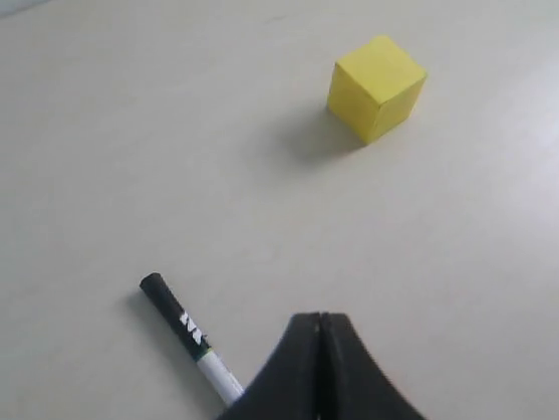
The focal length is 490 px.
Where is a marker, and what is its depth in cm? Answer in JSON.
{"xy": [186, 326], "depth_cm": 37.0}
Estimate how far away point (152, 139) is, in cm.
45.0
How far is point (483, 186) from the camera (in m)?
0.463
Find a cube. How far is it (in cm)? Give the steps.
Position in the image: (378, 87)
Edge pixels: (341, 121), (407, 53)
Span in pixels = sqrt((407 - 341)**2 + (121 - 53)**2) = 95 px
Physical span ~ 8.6 cm
Depth = focal length * physical span / span in pixels = 490 * 8.6 / 95 = 44.4 cm
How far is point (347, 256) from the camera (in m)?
0.416
